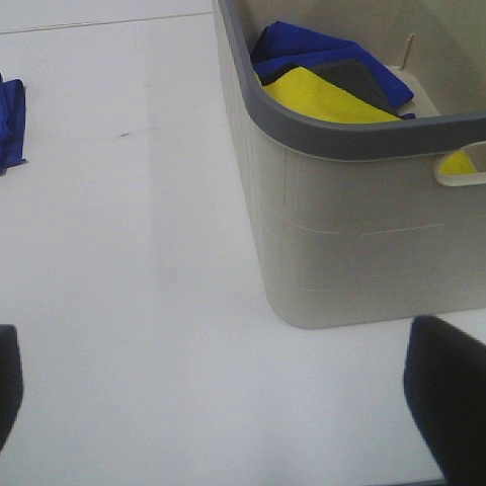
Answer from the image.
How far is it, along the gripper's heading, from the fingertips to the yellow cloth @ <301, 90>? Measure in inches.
14.7 in

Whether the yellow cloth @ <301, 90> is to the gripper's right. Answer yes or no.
yes

